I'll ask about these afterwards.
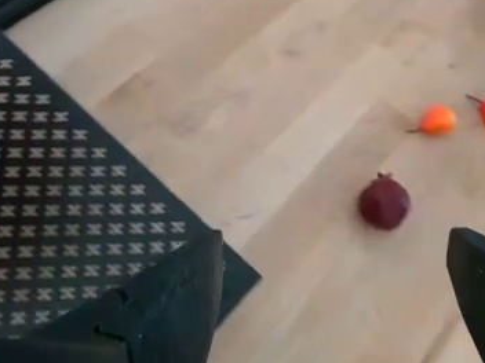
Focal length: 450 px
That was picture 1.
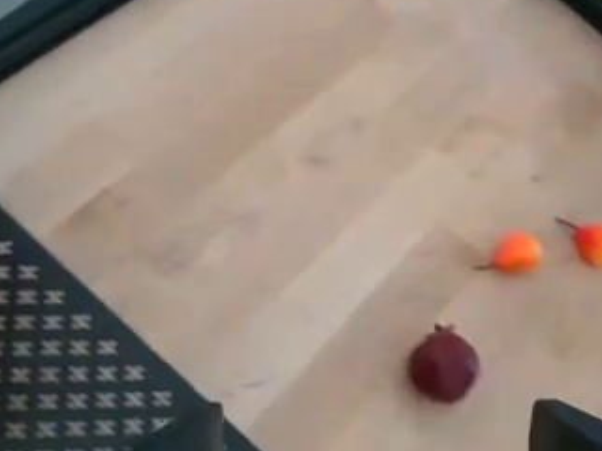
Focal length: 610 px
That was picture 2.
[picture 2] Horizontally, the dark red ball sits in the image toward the right.
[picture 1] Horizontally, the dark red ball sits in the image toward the right.
